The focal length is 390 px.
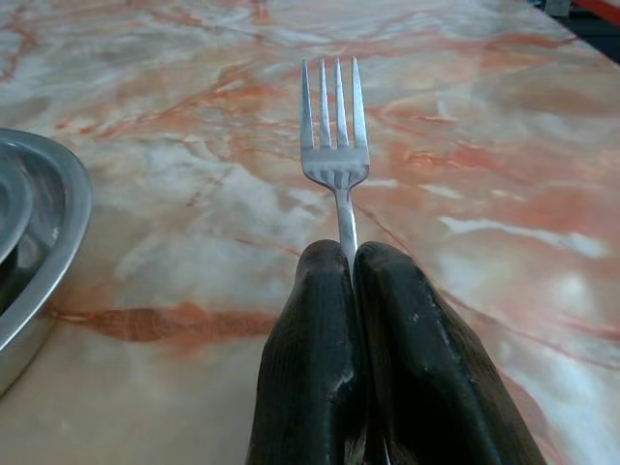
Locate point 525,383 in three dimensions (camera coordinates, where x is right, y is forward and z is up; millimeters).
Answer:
(68, 124, -48)

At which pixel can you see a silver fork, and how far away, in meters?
(335,163), 0.131 meters

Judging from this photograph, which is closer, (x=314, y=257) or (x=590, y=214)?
(x=314, y=257)

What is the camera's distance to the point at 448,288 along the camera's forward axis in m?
0.153

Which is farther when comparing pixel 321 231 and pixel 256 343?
pixel 321 231

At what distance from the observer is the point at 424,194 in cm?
19.8

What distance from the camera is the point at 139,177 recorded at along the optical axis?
0.695 ft

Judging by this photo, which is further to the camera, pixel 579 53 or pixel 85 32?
pixel 85 32

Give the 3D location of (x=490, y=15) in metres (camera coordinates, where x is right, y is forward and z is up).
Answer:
(0.206, 0.443, 0.245)

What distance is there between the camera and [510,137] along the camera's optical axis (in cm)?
24.0

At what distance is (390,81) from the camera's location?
30.3 cm

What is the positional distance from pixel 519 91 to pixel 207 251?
25.8cm

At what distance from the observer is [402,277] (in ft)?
0.237

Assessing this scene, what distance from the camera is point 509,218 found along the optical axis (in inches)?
7.23

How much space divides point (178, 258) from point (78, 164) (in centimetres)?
5.6

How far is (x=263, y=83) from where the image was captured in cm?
30.4

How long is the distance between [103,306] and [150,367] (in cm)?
3.5

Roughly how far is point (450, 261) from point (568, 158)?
0.119 m
